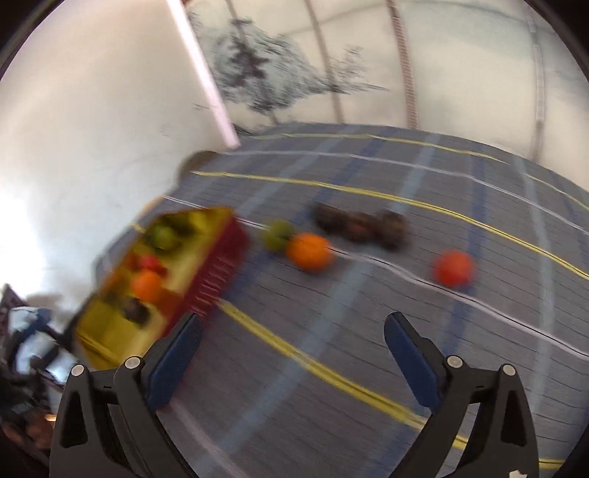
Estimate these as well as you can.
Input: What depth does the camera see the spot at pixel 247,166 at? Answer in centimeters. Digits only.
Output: 47.6
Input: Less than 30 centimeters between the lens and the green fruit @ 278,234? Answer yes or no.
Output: yes
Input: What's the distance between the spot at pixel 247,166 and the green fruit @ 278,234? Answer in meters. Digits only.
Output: 0.309
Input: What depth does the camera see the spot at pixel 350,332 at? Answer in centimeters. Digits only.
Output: 16.7
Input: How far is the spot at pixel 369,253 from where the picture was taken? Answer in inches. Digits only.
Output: 8.6
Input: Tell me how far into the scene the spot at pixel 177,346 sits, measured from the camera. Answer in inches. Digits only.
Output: 3.0
